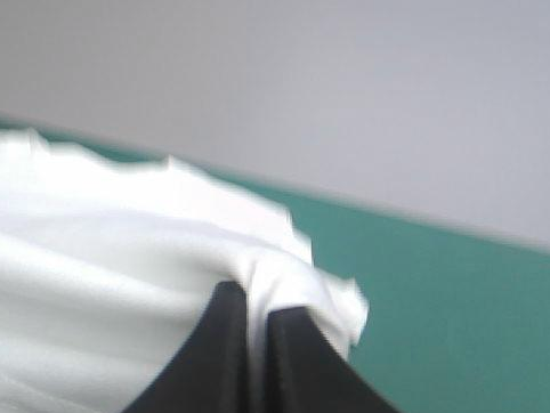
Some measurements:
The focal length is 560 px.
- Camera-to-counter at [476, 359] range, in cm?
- It's about 53.9 cm away.
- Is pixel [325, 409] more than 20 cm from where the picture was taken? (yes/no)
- No
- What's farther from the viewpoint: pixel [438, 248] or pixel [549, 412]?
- That's pixel [438, 248].
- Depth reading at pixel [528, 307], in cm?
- Close to 58.2 cm.
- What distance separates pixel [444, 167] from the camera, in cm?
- It's 69.5 cm away.
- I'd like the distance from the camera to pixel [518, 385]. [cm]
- Estimated at 52.9 cm.
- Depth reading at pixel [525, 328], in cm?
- Looks like 56.8 cm.
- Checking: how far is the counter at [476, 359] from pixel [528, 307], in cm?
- 8.9 cm
